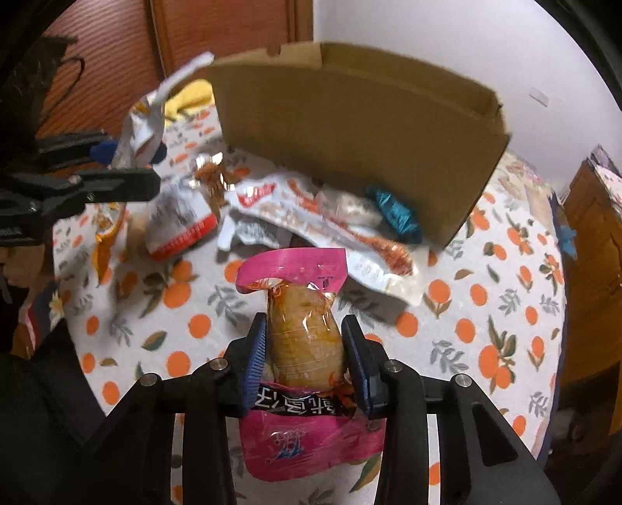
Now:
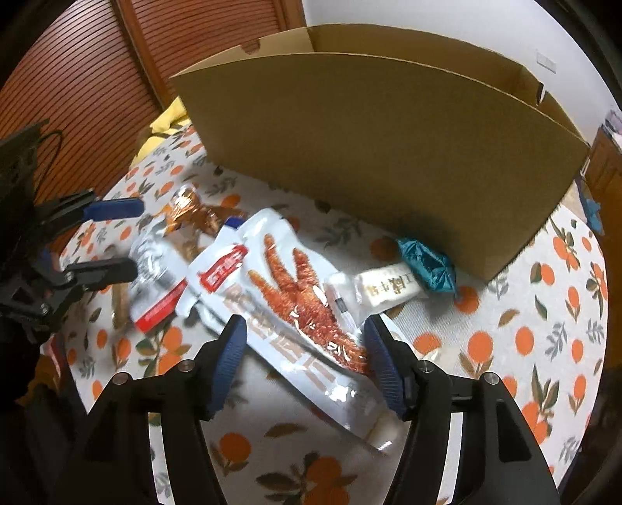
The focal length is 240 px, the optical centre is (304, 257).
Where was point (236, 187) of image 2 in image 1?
[246, 162]
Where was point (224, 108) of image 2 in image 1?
[253, 96]
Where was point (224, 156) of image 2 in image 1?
[238, 135]
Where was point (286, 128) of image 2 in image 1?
[301, 118]
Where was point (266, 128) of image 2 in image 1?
[285, 116]
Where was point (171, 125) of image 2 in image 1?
[178, 111]
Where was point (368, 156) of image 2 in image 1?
[357, 142]
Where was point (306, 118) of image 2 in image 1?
[318, 112]
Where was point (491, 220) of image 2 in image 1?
[442, 190]
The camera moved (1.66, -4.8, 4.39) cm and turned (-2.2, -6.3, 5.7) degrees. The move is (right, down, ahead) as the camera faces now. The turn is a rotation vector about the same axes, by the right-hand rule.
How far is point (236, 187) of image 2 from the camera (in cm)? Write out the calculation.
In image 1: (246, 162)
Lens distortion: too large to triangulate
Estimated depth ≈ 22.6 cm
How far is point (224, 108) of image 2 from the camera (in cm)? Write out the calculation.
In image 1: (253, 96)
Lens distortion: too large to triangulate
Estimated depth ≈ 15.5 cm
